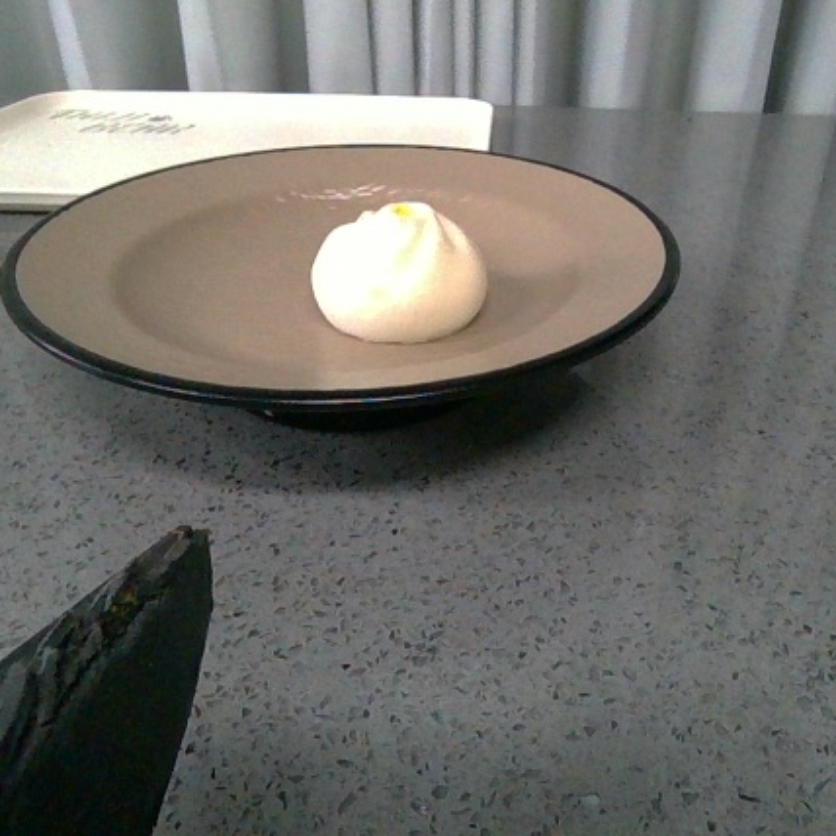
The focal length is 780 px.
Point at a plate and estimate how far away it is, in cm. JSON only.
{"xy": [168, 282], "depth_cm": 28.0}
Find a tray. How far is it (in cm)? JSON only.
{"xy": [14, 161], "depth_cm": 51.1}
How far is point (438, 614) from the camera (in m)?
0.184
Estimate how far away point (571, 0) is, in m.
0.654
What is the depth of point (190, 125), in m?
0.593
